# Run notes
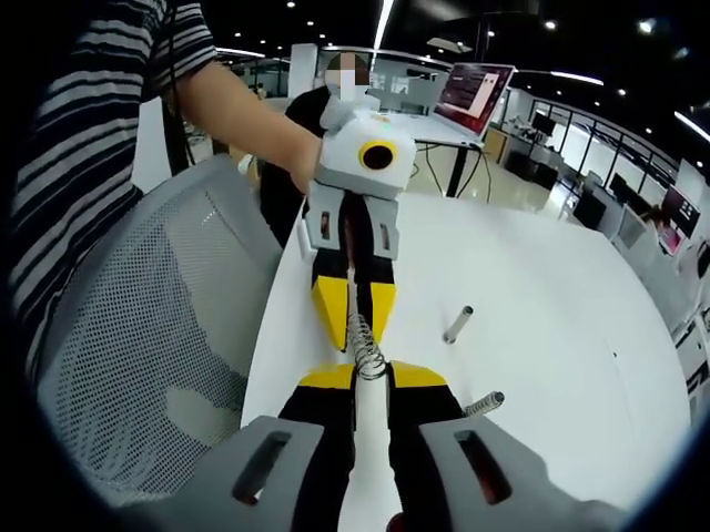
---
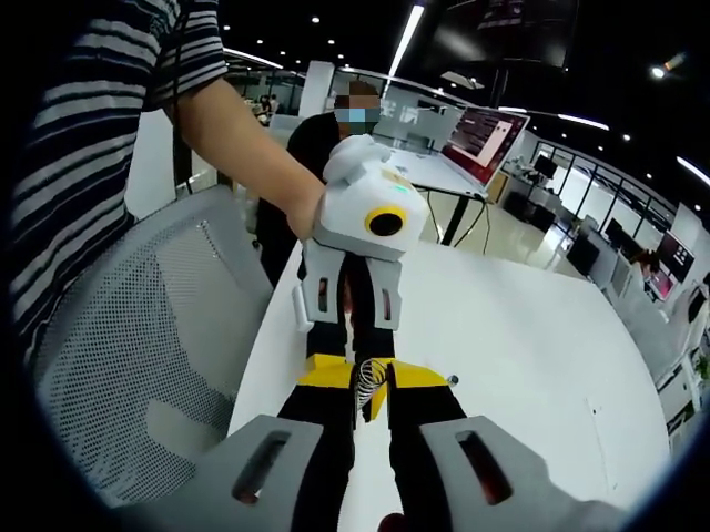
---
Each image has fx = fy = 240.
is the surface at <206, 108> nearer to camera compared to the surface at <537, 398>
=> Yes.
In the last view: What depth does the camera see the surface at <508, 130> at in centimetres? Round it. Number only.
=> 45
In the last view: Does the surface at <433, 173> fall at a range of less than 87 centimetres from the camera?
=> Yes.
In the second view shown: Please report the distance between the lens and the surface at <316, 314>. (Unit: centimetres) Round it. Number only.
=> 15
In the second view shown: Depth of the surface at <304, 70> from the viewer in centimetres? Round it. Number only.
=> 373
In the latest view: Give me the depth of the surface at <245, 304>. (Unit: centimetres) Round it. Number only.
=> 28
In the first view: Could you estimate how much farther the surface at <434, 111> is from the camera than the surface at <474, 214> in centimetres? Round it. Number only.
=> 17
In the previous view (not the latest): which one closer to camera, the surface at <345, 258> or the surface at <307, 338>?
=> surface at <345, 258>
